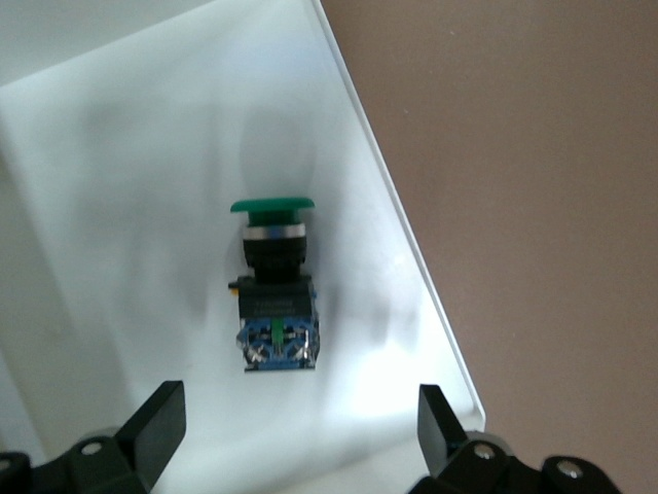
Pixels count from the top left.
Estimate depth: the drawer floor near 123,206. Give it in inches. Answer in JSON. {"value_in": 8.6}
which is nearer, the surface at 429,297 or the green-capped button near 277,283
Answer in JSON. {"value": "green-capped button near 277,283"}
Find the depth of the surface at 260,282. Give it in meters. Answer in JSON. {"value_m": 0.185}
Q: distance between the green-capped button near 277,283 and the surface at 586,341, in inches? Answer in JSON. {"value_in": 9.1}
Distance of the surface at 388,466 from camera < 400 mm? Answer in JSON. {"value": true}
